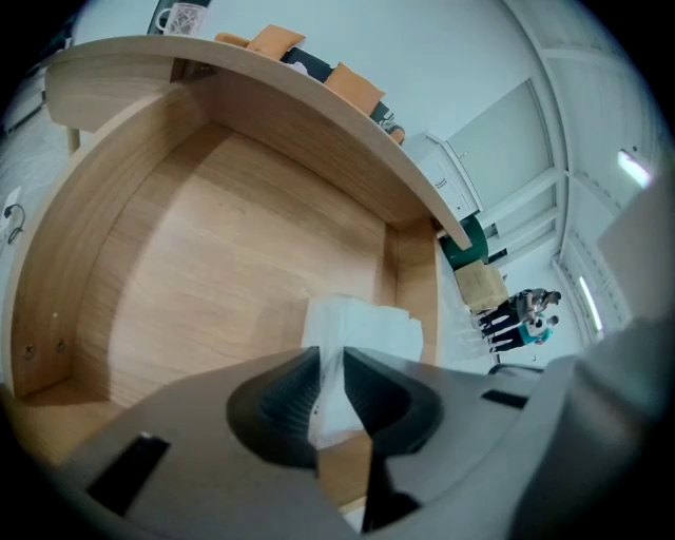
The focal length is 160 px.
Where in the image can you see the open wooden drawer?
(210, 232)

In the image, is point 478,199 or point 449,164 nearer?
point 449,164

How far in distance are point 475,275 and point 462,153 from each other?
5.463ft

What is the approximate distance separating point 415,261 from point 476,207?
2.098 m

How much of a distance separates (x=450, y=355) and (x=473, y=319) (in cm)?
144.5

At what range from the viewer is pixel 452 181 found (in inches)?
50.40

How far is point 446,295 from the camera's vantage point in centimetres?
144.5

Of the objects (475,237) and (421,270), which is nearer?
(421,270)

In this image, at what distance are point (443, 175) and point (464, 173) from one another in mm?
226

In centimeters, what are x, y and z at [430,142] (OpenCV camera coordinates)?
(92.5, -123.4, 116.3)

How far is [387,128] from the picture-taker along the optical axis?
0.978 meters

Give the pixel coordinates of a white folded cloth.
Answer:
(363,323)

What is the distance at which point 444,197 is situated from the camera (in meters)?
1.445

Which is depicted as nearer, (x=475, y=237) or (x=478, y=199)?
(x=478, y=199)

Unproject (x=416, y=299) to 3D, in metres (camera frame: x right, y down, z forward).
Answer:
(0.104, 0.038, 0.191)

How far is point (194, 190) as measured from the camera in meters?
0.108

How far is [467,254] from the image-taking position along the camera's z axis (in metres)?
1.921

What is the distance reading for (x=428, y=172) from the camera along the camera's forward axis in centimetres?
126.7

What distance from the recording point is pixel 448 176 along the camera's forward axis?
1.248m
